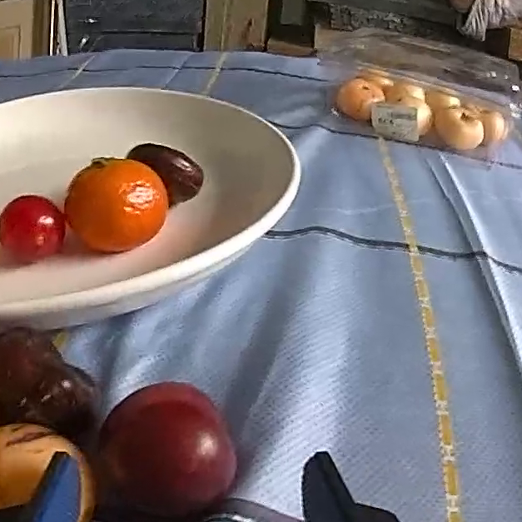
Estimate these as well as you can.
Wider than 11 centimetres? I mean the tangerine at 116,204.
No
Based on this photo, what's the distance between the tangerine at 116,204 and the white plate at 28,144? Reply in plain English.
The vector from the tangerine at 116,204 to the white plate at 28,144 has a length of 16.3 centimetres.
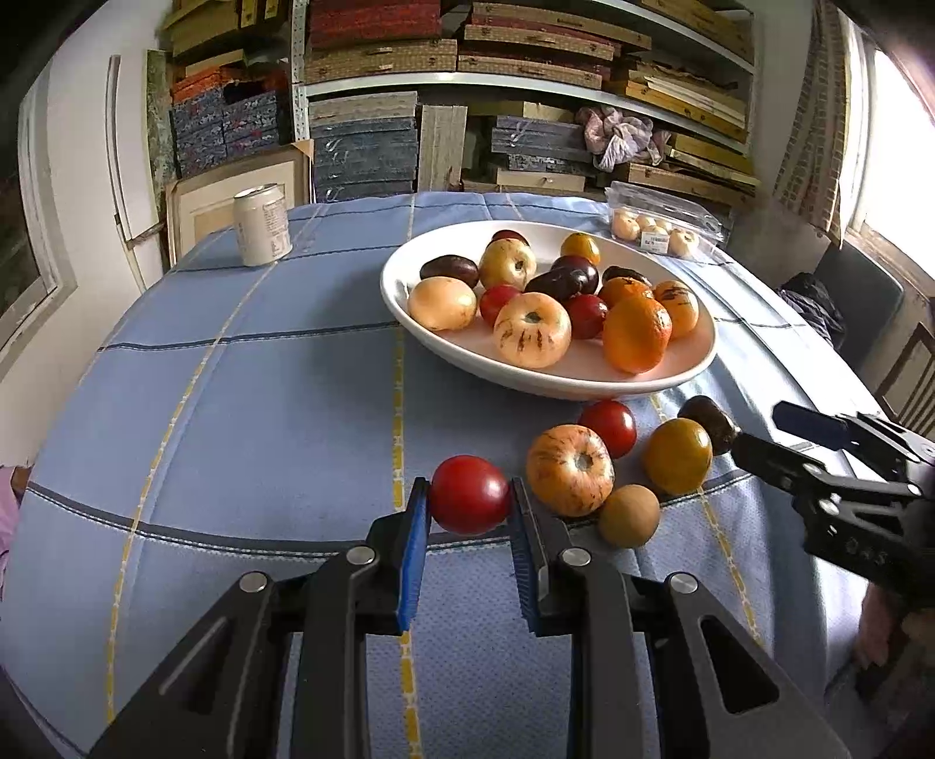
Wider than 3.6 centimetres? I mean the red tomato at 468,494.
No
Based on this photo, what's the distance between the cloth at 251,414 and the heaped white bowl at 582,383? Reply in plain English.
The vector from the cloth at 251,414 to the heaped white bowl at 582,383 has a length of 18.7 centimetres.
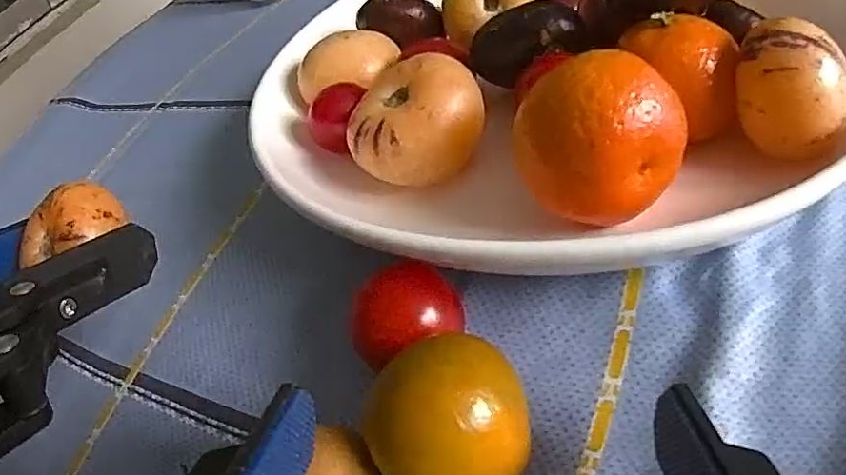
Wider than 3 centimetres? I mean the small orange fruit at 598,132.
Yes
Based on this photo, what's the distance between the small orange fruit at 598,132 and the white bowl at 482,223? Reply in plain English.
The vector from the small orange fruit at 598,132 to the white bowl at 482,223 has a length of 5.2 centimetres.
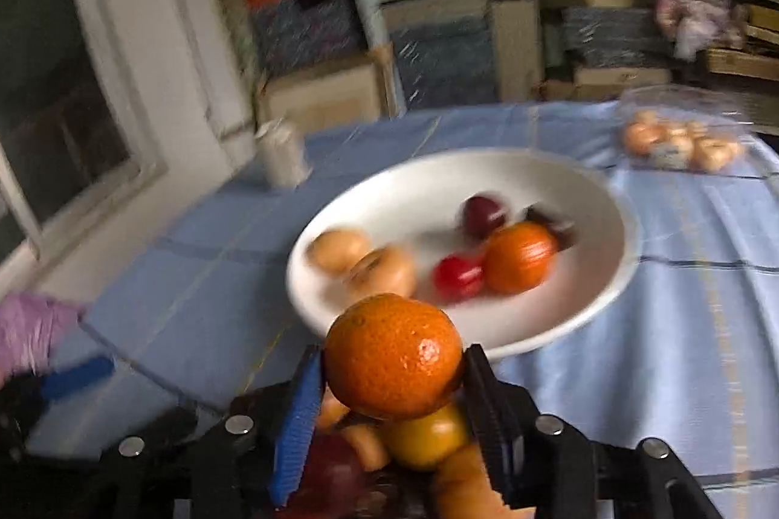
Wider than 7 centimetres? I mean the orange at 393,351.
No
Based on this photo, what's the distance between the tan fruit at 470,509 and the orange at 393,351? Reply in plain English.
The vector from the tan fruit at 470,509 to the orange at 393,351 has a length of 7.7 centimetres.
